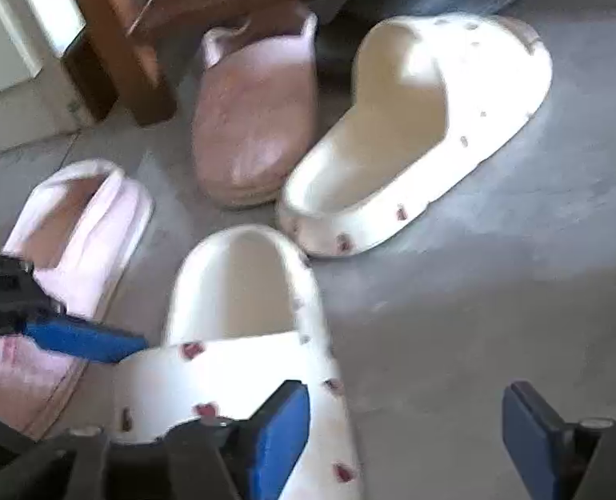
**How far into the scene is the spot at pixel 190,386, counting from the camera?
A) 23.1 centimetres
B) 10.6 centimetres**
A

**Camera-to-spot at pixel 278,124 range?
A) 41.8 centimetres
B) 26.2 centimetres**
A

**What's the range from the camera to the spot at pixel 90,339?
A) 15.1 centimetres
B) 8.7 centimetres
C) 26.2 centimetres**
C

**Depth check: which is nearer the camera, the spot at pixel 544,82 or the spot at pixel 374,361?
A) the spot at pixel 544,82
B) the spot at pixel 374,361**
B

